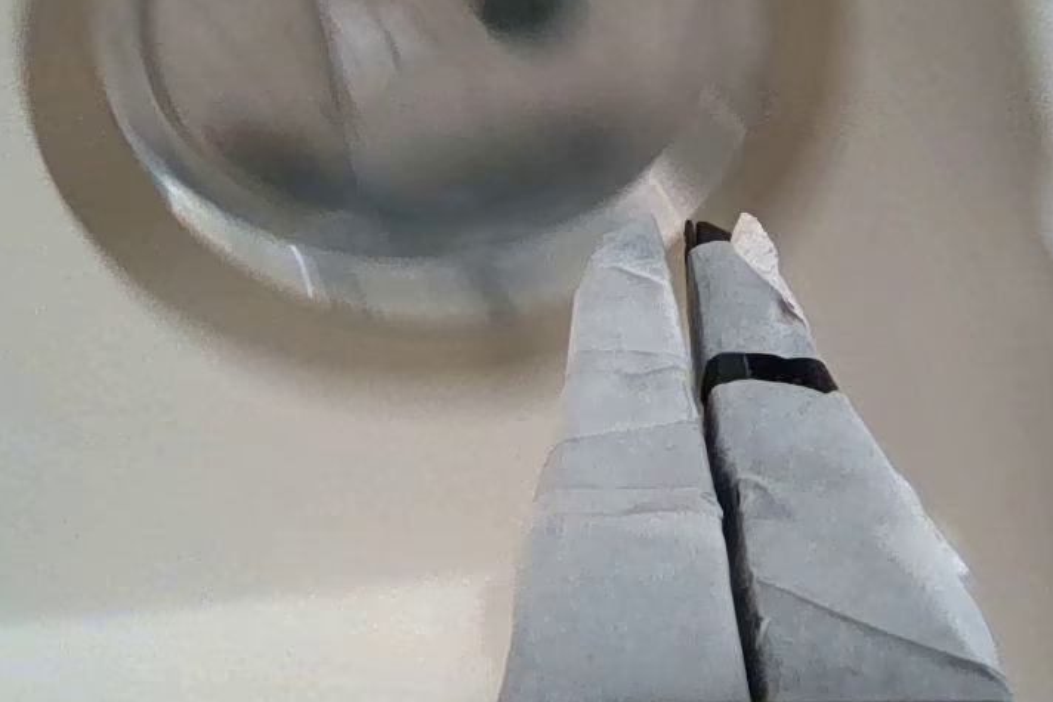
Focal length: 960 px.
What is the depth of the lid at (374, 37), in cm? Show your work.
Real size ≈ 25.1 cm
Endpoints: (98, 37), (762, 37)
Apparent size = 762 - 98 = 664 px
Distance from the camera = focal length × real size / apparent size = 960 × 25.1 / 664 = 36.3 cm
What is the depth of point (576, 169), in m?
0.351
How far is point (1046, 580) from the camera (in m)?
0.319
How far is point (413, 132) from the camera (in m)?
0.353
